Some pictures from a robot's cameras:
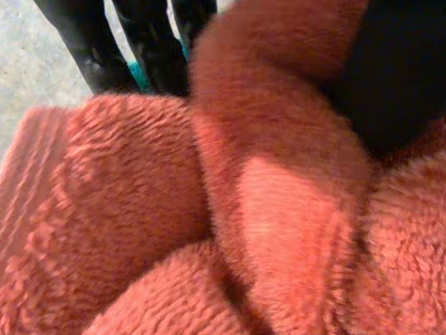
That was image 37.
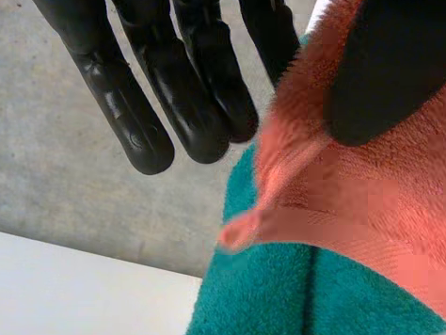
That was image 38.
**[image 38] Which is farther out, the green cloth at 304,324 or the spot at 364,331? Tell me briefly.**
the green cloth at 304,324

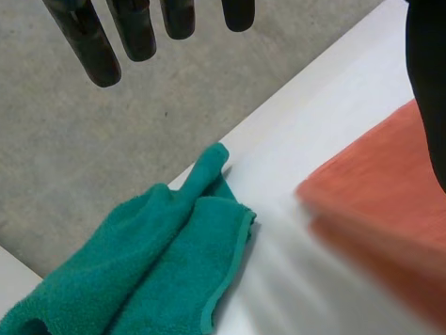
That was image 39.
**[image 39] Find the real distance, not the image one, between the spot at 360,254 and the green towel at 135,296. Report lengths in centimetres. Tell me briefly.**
approx 19 cm

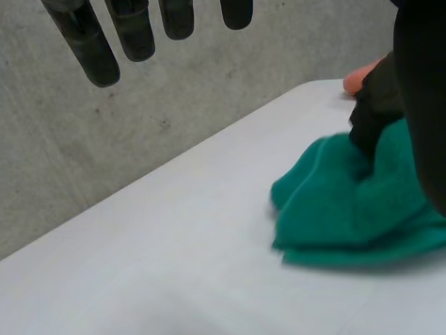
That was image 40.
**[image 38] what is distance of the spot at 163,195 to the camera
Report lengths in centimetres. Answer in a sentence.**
The spot at 163,195 sits about 59 cm away.

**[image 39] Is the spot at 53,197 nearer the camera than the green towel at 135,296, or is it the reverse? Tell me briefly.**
Going with the green towel at 135,296.

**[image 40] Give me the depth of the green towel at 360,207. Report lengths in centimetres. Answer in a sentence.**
It's about 32 cm away.

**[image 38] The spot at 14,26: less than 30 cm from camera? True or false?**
False.

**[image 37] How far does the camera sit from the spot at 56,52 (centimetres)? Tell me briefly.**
Estimated at 47 cm.

